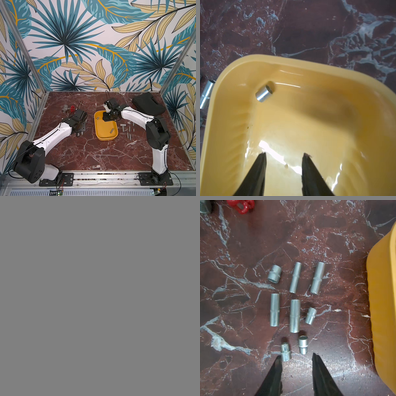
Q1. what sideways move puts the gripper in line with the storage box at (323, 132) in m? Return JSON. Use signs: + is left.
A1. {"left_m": -0.052}

